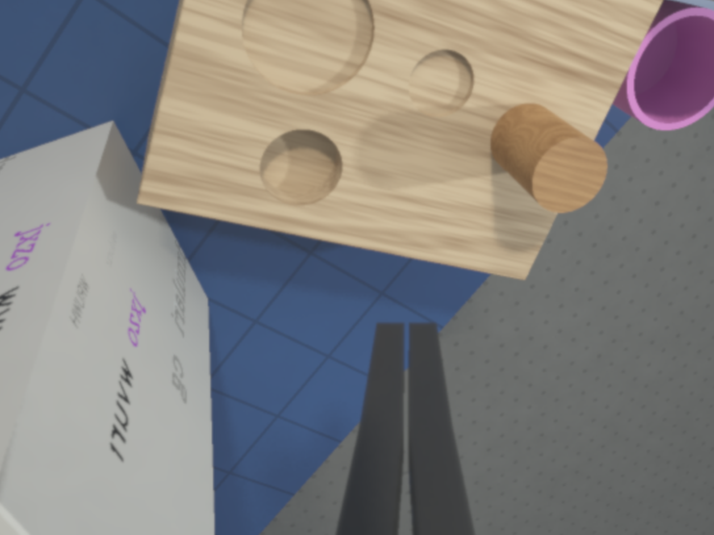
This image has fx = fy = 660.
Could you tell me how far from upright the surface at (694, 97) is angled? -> Approx. 1°
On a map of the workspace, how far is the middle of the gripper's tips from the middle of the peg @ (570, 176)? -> Approx. 9 centimeters
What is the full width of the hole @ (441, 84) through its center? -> Approx. 3 centimeters
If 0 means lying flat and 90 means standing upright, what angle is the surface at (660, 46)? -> Approx. 0°
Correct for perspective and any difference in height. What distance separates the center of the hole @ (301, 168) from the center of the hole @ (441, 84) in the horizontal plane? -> Approx. 7 centimeters
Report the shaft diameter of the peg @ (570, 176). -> Approx. 3 centimeters
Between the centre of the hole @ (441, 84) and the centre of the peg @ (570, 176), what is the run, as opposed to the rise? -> Approx. 5 centimeters
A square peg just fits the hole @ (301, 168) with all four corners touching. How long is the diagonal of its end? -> Approx. 3 centimeters
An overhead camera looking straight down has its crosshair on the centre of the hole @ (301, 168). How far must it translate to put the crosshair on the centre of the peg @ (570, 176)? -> Approx. 10 centimeters
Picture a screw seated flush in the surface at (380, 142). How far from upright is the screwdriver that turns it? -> Approx. 0°
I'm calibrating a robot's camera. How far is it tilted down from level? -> Approx. 56°
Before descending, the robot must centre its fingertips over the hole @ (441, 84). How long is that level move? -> Approx. 5 centimeters
